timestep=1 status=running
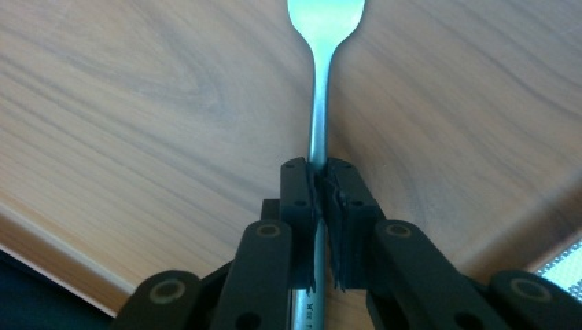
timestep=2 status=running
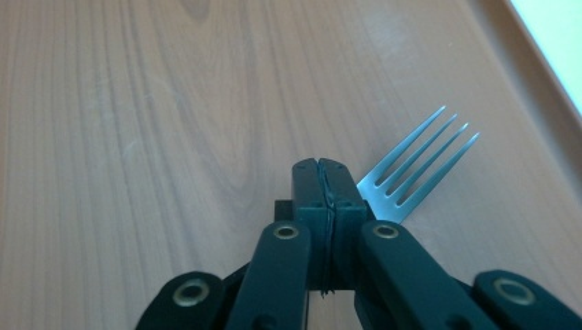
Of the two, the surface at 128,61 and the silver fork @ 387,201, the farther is the surface at 128,61.
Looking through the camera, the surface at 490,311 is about 5 centimeters away.
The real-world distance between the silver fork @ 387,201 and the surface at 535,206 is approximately 7 centimeters.
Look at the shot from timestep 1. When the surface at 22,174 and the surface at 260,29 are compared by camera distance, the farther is the surface at 22,174.
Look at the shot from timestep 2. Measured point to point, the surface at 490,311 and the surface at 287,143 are 10 centimeters apart.
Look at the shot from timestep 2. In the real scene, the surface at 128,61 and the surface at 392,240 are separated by 15 centimeters, point to point.
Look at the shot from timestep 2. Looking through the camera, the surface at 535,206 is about 13 centimeters away.
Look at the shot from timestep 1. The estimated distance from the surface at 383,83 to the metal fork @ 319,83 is 2 centimeters.
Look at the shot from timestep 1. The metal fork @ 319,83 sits 10 centimeters from the camera.
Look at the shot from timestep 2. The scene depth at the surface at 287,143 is 14 centimeters.
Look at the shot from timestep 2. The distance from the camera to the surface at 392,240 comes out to 7 centimeters.
